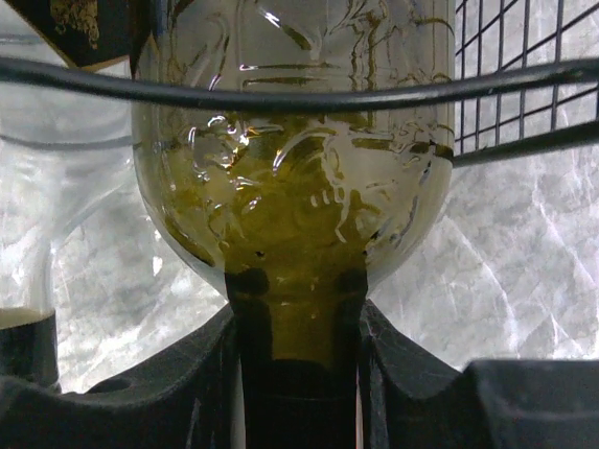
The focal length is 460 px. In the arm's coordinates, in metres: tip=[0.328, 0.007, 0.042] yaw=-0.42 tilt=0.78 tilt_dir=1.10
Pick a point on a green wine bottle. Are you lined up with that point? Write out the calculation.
Green wine bottle: at (291, 209)
Going straight down, the gripper lands at: (306, 305)
Gap right in the picture ~ -0.003 m
Gap up in the picture ~ 0.031 m
Picture right, in the arm's axes = (cos(yaw), sin(yaw)) = (cos(-0.42), sin(-0.42)) = (0.913, -0.408)
Picture up, in the arm's axes = (-sin(yaw), cos(yaw)) = (0.408, 0.913)
Move = gap right * picture right + gap up * picture up = -0.003 * (0.913, -0.408) + 0.031 * (0.408, 0.913) = (0.010, 0.030) m
New position = tip + move = (0.328, 0.007) + (0.010, 0.030) = (0.338, 0.037) m
Distance to move = sqrt(0.010**2 + 0.030**2) = 0.032 m
Lined up (within 0.02 m)? 0.032 >= 0.02, so no
